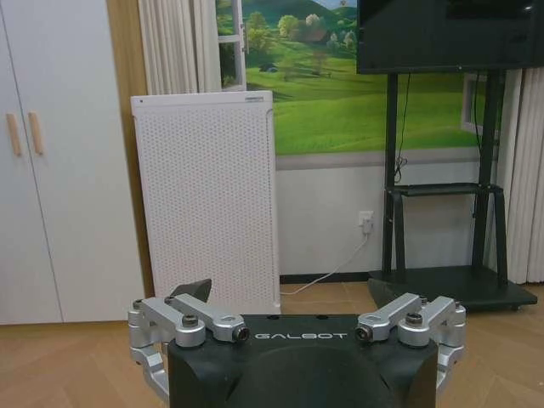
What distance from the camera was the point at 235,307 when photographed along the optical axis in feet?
3.79

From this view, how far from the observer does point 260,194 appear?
3.529 ft

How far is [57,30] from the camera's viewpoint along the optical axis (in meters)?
0.98

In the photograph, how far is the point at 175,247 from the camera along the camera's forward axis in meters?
1.11

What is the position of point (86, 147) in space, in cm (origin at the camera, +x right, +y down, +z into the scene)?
(-63.0, -20.7, 104.1)

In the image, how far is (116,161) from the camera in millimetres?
1045

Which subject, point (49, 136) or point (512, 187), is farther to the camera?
point (512, 187)

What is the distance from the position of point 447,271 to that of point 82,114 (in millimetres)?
1769

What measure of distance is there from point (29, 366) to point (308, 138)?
1.43 metres

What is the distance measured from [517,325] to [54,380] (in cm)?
171.8

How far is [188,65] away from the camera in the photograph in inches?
51.13

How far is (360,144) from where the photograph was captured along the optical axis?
1.45 m

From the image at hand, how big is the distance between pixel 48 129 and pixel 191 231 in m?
0.62

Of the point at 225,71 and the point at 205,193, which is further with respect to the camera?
the point at 225,71

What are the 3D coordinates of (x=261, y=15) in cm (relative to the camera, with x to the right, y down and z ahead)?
(-1.5, -86.9, 134.3)

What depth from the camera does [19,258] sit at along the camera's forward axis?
1114 millimetres

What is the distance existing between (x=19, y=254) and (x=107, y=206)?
0.40 meters

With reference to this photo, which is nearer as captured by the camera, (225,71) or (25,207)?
(25,207)

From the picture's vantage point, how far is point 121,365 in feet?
3.43

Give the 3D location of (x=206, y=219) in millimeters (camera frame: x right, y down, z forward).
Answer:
(-213, 50, 1091)

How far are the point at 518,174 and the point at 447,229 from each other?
0.39 metres
